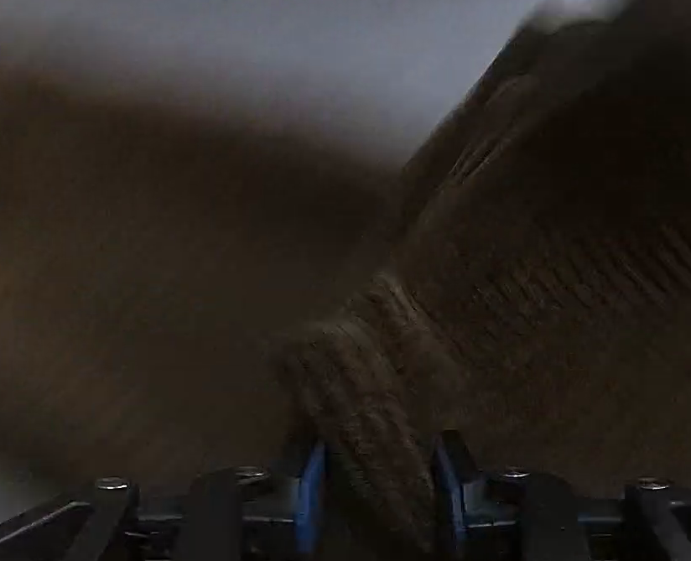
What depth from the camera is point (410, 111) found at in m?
0.39

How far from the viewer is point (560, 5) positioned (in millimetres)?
556

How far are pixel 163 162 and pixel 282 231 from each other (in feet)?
0.26

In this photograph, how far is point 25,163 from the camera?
31.2 cm

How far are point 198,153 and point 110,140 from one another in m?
0.05

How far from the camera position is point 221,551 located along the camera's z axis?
0.244 feet

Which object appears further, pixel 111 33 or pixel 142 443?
pixel 111 33

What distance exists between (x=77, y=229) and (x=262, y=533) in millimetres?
238

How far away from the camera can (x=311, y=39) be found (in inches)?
17.34

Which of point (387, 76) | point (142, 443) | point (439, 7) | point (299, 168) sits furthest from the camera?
point (439, 7)

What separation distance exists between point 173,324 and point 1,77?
246mm

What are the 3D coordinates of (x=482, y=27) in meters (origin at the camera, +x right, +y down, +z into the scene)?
(0.112, -0.213, 0.491)

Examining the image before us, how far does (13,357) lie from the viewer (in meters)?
0.24

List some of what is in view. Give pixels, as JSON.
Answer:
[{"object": "pants", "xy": [381, 405]}]

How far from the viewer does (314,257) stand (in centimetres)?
28.9

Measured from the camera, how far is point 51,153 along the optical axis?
1.044ft

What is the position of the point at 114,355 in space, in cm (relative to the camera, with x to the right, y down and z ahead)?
(-9.5, 3.0, 24.6)

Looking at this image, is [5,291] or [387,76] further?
[387,76]
